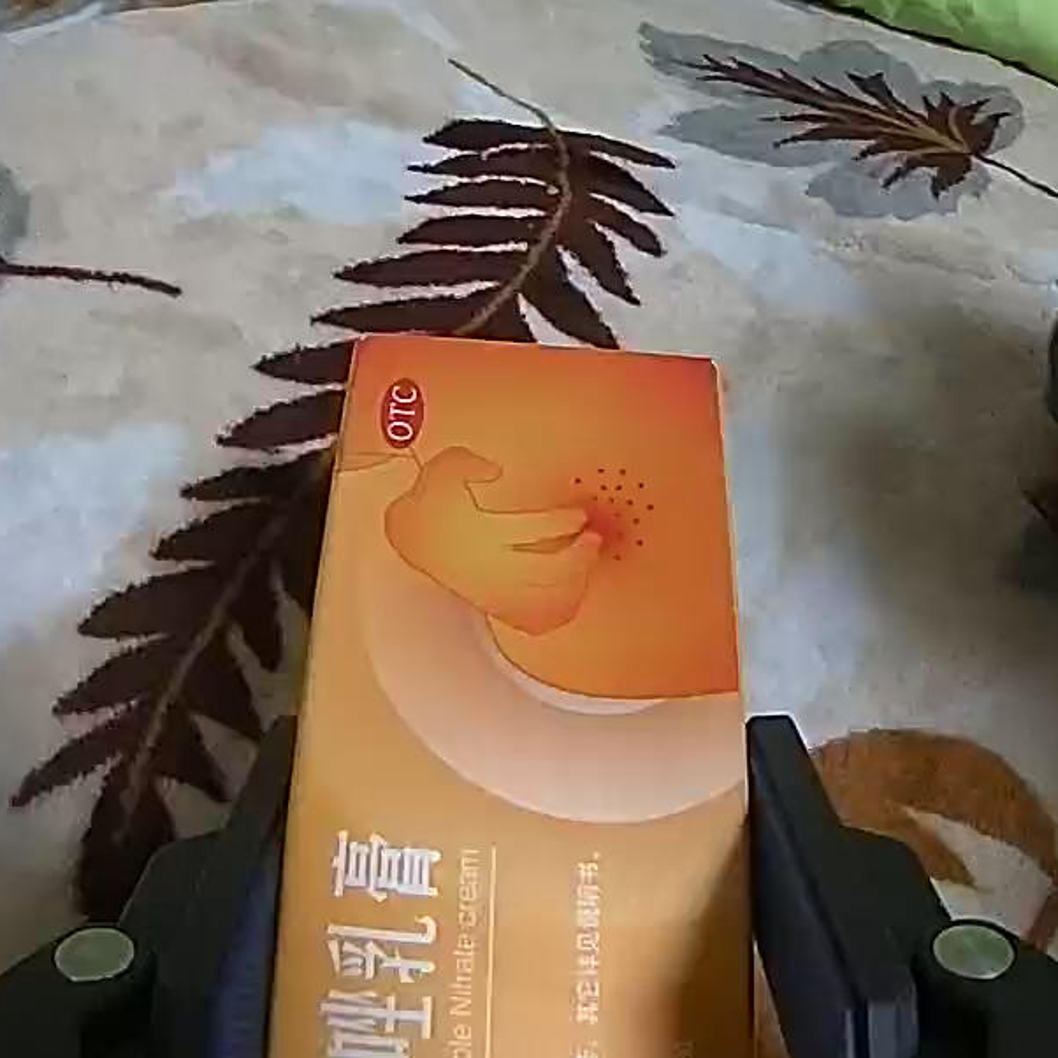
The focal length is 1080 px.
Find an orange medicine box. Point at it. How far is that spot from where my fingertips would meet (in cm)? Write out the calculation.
Where the fingertips would meet: at (534, 748), depth ≈ 13.1 cm
Orange medicine box: at (507, 1004), depth ≈ 8.6 cm
Ahead = object depth - fingertip depth = 8.6 - 13.1 = -4.5 cm
Right of the fingertips ≈ -0.2 cm
Down from the fingertips ≈ 1.2 cm
Straight-line distance = √(ahead² + right² + down²) = √((-4.5)² + (-0.2)² + 1.2²) = 4.7 cm
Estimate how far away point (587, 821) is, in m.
0.098
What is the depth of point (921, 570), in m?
0.194
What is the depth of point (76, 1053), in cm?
6.3
